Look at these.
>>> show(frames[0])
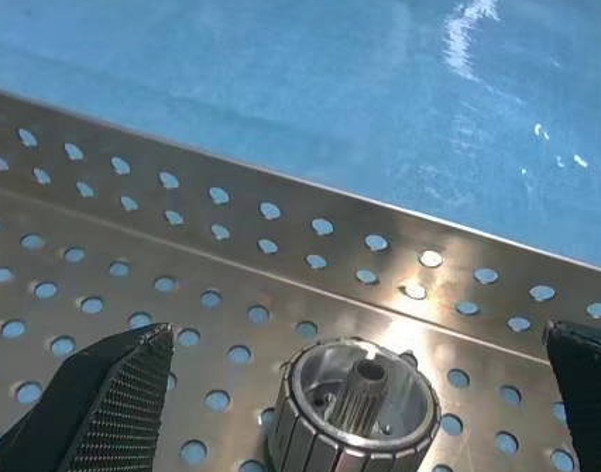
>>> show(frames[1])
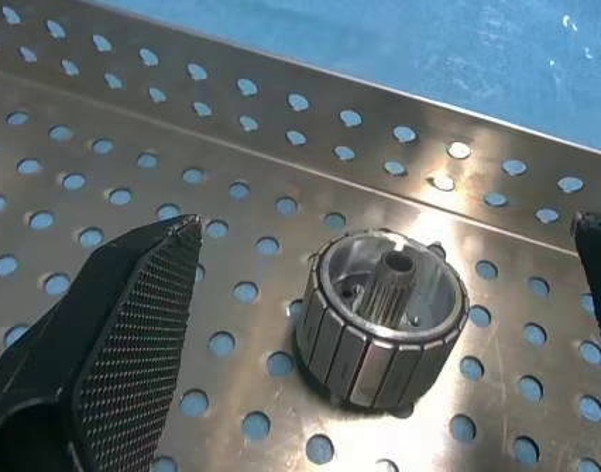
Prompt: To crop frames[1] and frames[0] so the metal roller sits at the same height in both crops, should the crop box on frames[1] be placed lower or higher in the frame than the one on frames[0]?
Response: Higher

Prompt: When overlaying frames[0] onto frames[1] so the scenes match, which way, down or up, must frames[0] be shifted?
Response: Up

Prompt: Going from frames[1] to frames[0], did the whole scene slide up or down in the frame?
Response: Down

